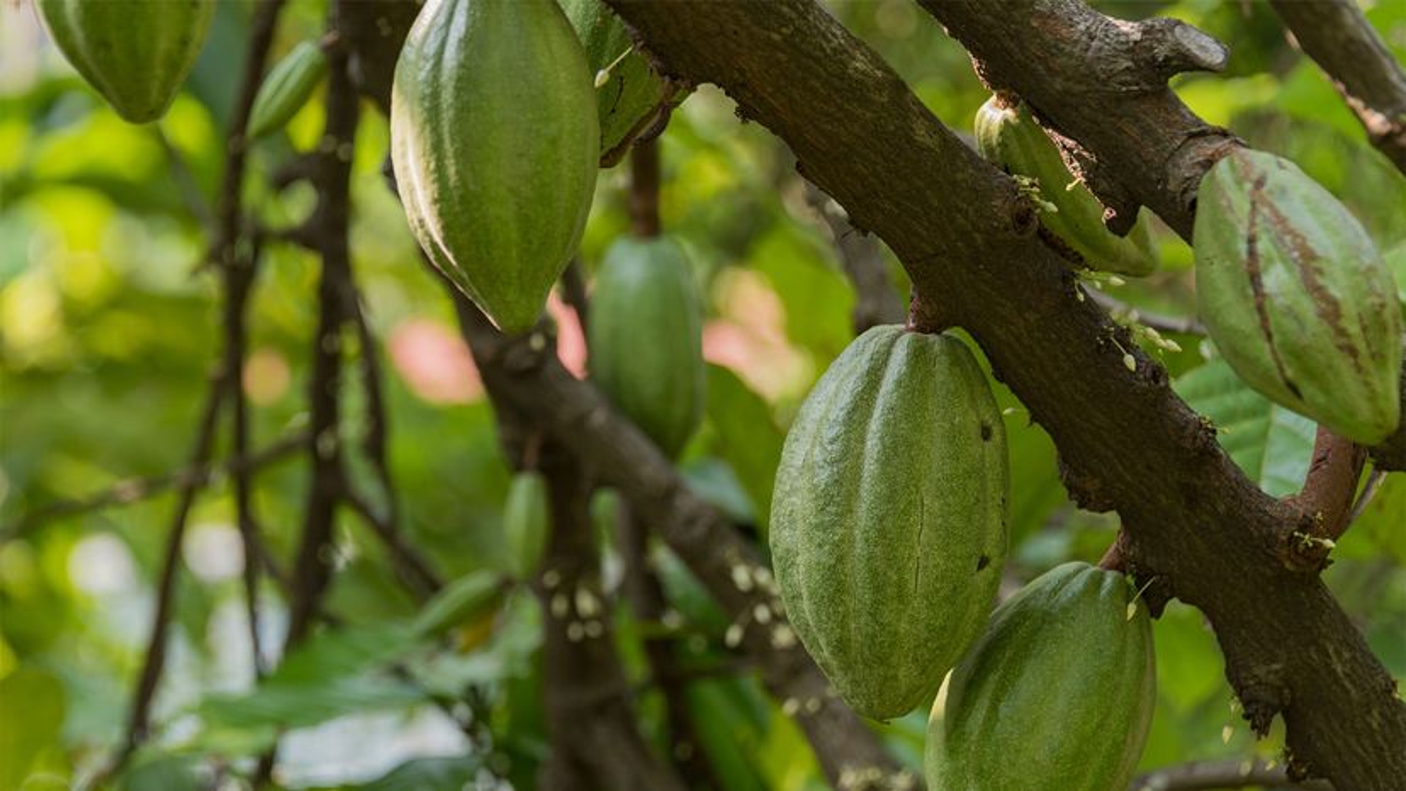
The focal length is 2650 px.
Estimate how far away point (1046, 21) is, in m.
1.097
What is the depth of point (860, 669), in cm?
113.6
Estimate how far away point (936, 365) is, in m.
1.151
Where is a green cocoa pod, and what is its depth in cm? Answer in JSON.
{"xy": [890, 516], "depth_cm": 112.5}
